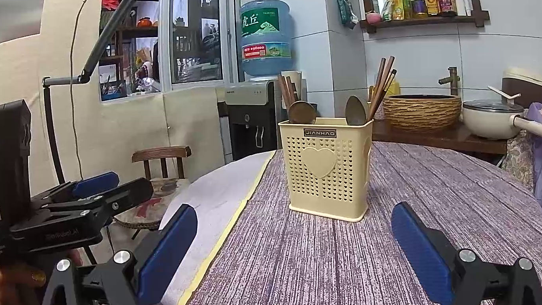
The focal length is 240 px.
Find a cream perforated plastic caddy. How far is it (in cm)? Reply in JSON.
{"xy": [326, 155], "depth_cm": 35.2}
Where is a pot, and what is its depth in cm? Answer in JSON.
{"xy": [493, 120], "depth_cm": 63.3}
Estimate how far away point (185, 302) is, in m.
0.198
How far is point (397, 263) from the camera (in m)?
0.246
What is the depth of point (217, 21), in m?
1.220
